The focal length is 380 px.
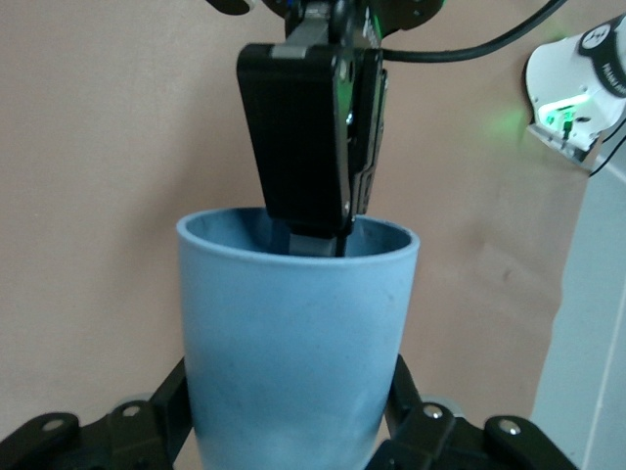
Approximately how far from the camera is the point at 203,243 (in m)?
0.10

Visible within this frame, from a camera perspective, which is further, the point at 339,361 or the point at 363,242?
the point at 363,242

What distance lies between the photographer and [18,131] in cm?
38.0

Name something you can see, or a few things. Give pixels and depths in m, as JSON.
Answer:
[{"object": "cup", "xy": [293, 342], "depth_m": 0.100}]

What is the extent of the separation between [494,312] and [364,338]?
0.63 meters

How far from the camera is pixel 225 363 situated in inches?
4.14

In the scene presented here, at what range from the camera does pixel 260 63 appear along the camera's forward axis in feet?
0.41

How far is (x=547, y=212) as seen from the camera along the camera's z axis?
0.71m

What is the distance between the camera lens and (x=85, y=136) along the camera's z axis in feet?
1.33

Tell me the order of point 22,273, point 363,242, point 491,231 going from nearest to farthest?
point 363,242
point 22,273
point 491,231

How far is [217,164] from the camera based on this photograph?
1.516 feet

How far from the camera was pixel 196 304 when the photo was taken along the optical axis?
107 millimetres

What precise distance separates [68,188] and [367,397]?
40.9cm

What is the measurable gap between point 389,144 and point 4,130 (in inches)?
18.23

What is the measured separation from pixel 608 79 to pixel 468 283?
0.38 metres

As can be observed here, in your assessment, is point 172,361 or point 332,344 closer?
point 332,344

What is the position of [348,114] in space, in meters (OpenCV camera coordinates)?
(0.012, -0.047, 0.142)

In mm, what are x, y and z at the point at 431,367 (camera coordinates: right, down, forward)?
(183, 203, 598)
